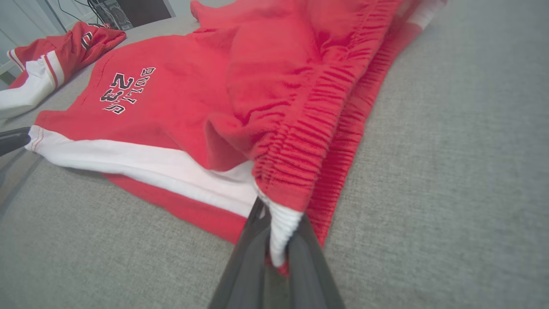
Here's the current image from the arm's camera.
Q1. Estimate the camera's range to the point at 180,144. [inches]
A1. 5.0 in

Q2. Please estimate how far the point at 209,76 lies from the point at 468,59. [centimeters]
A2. 17.3 cm

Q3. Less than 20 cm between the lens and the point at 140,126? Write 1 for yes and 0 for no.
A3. 1

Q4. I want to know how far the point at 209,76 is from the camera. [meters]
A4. 0.165 m

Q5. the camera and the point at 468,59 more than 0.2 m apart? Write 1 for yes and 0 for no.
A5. 0

